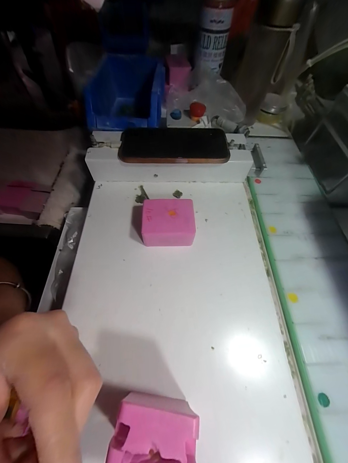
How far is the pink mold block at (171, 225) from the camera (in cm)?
26.1
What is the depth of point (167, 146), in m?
0.287
